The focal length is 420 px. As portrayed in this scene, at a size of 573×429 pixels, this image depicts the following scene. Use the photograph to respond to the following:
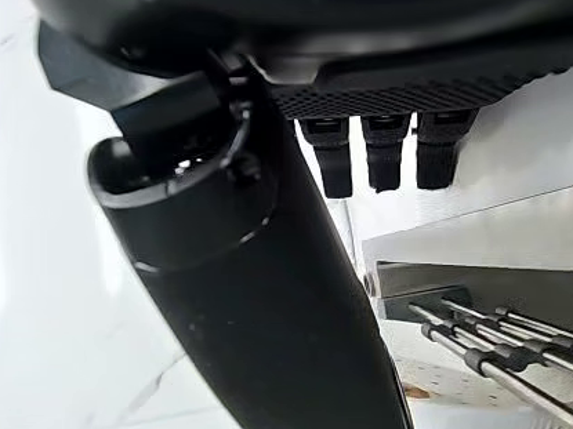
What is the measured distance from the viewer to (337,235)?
0.07 m

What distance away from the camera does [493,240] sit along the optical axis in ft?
0.40

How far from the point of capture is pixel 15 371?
20.30 inches

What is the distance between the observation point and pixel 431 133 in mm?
133

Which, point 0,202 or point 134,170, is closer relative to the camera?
point 134,170

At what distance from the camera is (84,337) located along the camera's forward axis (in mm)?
533

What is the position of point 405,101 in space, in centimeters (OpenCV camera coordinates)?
(2.3, -2.2, 7.8)

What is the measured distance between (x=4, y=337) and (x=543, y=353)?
1.894 feet

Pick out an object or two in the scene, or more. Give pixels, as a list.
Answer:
- plate (472, 415)

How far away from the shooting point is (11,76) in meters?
0.55

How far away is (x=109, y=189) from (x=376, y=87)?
42 millimetres

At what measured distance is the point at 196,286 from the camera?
0.215 feet

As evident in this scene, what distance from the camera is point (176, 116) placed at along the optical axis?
60 mm

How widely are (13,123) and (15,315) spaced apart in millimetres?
232

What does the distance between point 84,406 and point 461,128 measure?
1.830ft

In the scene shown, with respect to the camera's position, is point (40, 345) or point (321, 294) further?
point (40, 345)

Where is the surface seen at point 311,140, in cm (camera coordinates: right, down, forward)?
(0.9, -2.5, 14.1)

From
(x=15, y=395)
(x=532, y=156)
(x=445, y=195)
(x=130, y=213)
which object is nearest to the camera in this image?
(x=130, y=213)
